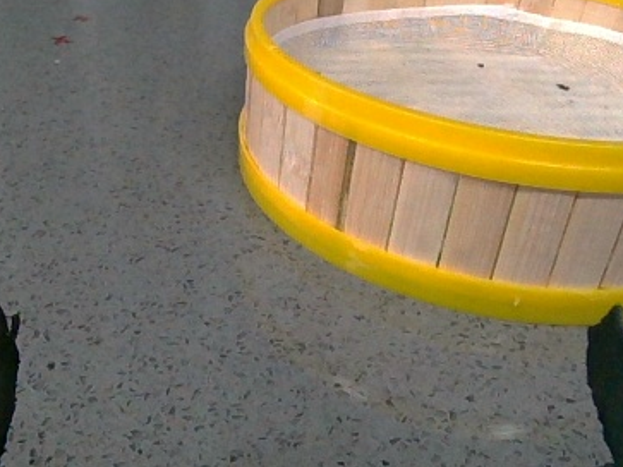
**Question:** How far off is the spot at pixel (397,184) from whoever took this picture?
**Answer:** 22.4 cm

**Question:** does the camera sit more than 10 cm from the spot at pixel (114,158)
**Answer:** yes

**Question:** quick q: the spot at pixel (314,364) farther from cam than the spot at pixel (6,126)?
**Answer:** no

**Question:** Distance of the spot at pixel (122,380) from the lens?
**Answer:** 19.6 cm

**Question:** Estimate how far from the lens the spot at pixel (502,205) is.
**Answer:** 21.6 cm

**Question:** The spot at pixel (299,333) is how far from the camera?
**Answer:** 22.2 cm

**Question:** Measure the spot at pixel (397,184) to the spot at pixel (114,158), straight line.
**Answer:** 14.4 cm

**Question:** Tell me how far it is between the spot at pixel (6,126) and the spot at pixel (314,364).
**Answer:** 20.9 cm

